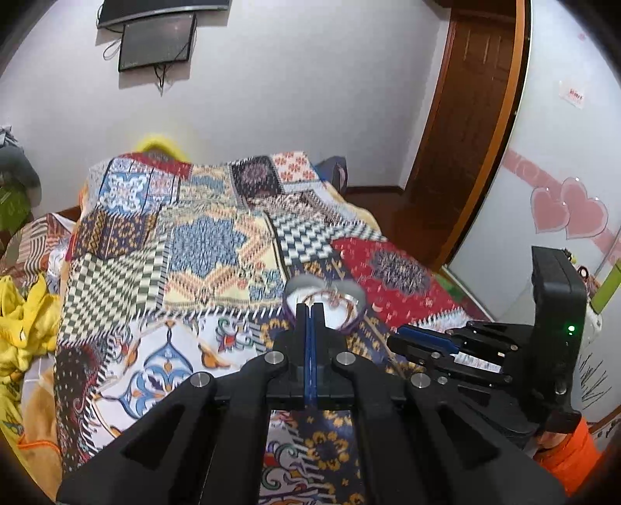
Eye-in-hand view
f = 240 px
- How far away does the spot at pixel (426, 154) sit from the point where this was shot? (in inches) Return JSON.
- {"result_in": 71.5}
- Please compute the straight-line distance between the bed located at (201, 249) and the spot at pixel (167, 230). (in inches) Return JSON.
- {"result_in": 3.4}
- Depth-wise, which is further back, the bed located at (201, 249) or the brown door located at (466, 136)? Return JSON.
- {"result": "brown door"}
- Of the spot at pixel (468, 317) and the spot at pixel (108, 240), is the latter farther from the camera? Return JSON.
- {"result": true}
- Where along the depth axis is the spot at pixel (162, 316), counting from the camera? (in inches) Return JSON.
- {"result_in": 8.8}
